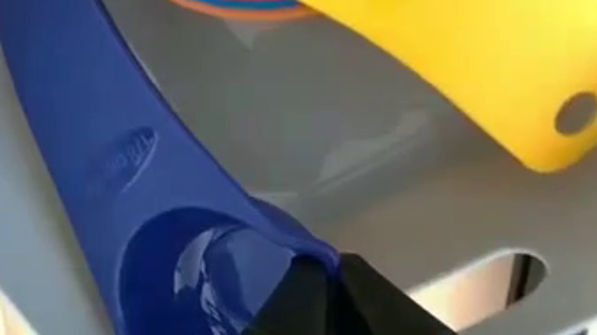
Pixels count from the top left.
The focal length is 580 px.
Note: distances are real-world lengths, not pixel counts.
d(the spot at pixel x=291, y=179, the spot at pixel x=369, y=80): 42 mm
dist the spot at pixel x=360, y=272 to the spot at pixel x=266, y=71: 104 mm
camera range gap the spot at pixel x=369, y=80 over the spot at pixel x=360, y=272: 89 mm
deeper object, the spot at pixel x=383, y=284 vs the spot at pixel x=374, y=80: the spot at pixel x=374, y=80
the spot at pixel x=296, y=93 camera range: 188 mm
